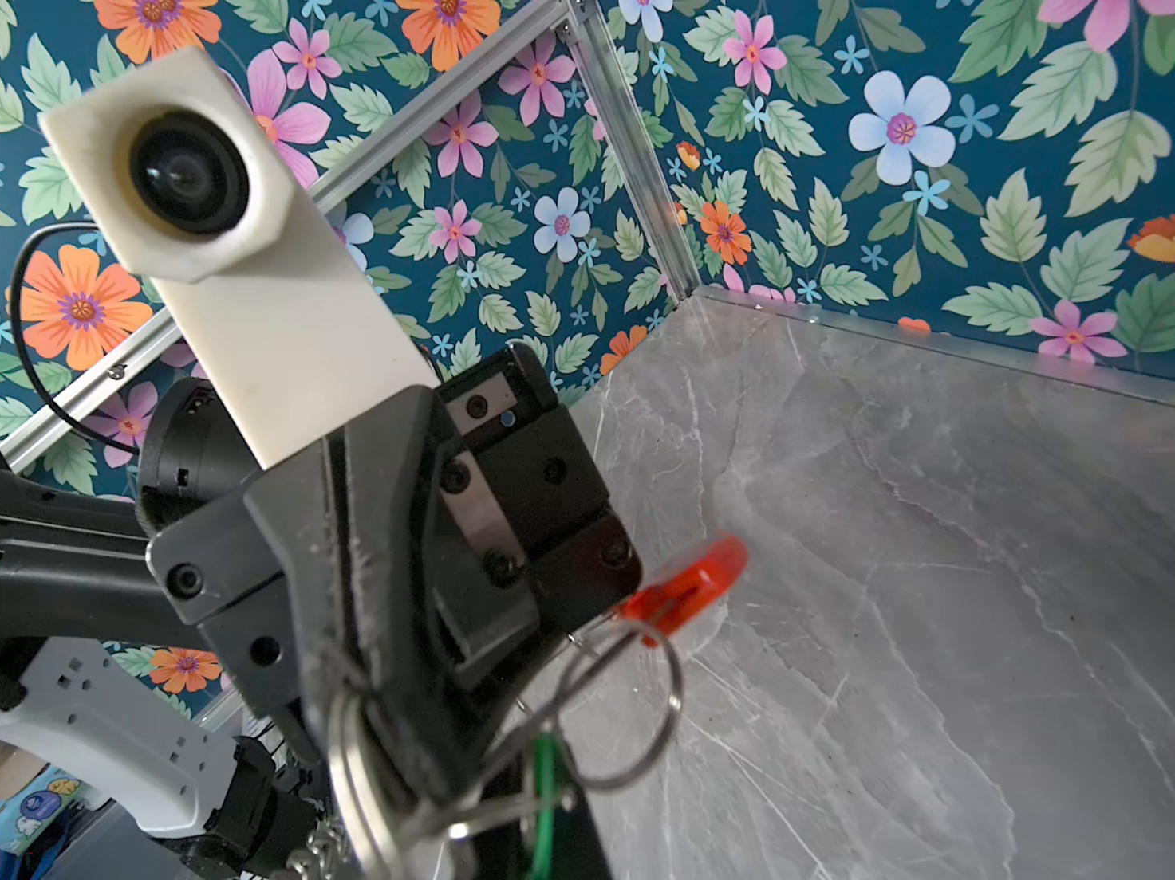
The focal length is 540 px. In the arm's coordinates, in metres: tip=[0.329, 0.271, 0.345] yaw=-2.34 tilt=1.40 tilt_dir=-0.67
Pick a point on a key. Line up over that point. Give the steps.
Key: pixel (542, 796)
Where the gripper would land: (520, 771)
Offset right in the picture ≈ 0.010 m
Offset up in the picture ≈ -0.009 m
Picture right, in the arm's axes = (cos(yaw), sin(yaw)) = (cos(-2.34), sin(-2.34)) = (-0.696, -0.718)
Picture up, in the arm's axes = (-sin(yaw), cos(yaw)) = (0.718, -0.696)
Move = offset right × picture right + offset up × picture up = 0.010 × (-0.696, -0.718) + (-0.009) × (0.718, -0.696) = (-0.013, -0.001) m
Goal = tip + move = (0.329, 0.271) + (-0.013, -0.001) = (0.316, 0.270) m
Distance to move = √((-0.013)² + (-0.001)²) = 0.013 m
Lined up before the move (within 0.02 m)? 0.013 < 0.02, so yes
